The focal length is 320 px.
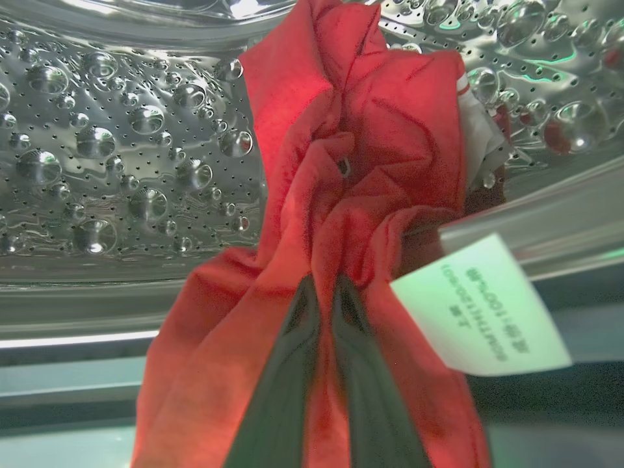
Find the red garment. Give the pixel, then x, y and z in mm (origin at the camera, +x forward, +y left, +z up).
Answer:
(362, 129), at (153, -24, 50)

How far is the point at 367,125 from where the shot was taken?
15.3 cm

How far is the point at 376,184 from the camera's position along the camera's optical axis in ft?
0.437

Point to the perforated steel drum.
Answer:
[69,163]

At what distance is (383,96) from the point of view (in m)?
0.155

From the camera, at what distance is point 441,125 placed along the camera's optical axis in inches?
5.88

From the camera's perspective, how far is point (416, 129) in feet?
0.495

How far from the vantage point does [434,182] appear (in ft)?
0.475

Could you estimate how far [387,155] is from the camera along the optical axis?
14.8 centimetres
